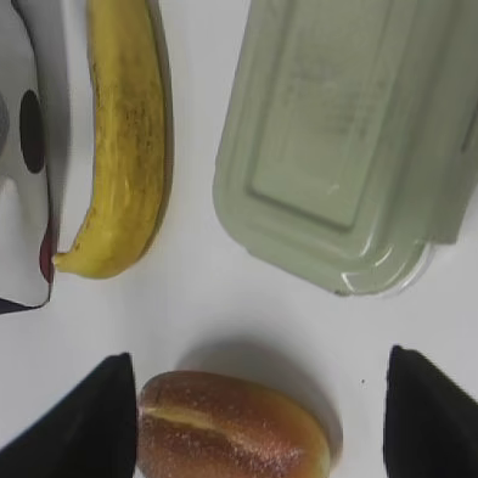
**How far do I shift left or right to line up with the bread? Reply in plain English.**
The left/right displacement of the bread relative to the tool tip is 10mm left.

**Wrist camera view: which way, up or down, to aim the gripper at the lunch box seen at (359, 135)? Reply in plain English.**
Judging by the wrist camera, the tool tip reaches alignment with the lunch box by moving up.

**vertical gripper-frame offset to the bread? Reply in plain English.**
Seen from the wrist camera, the bread sits off the gripper axis vertically, at 114mm down.

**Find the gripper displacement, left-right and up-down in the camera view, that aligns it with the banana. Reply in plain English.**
To point right at the banana, I need to shift 68mm left and 4mm up.

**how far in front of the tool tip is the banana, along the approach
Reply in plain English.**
Depth-wise, along the approach, the banana lies in front of the fingers by 237mm.

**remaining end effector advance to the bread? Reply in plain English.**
The remaining forward travel before the fingers are even with the bread is 119mm.

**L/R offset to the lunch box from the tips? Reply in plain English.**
Measured sideways from the fingers, the position of the lunch box is 39mm right.

